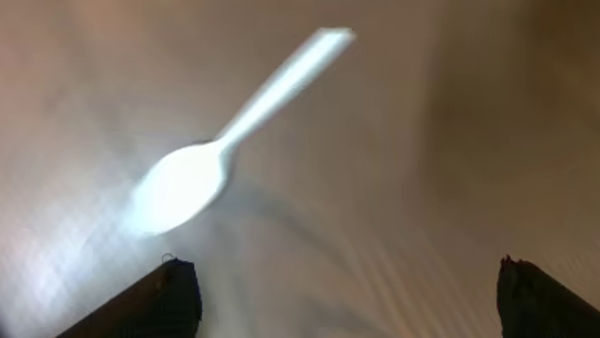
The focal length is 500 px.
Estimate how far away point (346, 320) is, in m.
0.31
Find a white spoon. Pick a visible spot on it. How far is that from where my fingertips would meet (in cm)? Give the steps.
Where the fingertips would meet: pixel (337, 289), depth ≈ 9.5 cm
White spoon: pixel (182, 181), depth ≈ 30.4 cm
Forward = object depth - fingertip depth = 30.4 - 9.5 = 20.9 cm
Right of the fingertips ≈ -9.6 cm
Down from the fingertips ≈ 0.9 cm
Straight-line distance = √(forward² + right² + down²) = √(20.9² + (-9.6)² + 0.9²) = 23.0 cm
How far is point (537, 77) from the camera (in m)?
0.32
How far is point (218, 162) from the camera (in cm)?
30.5
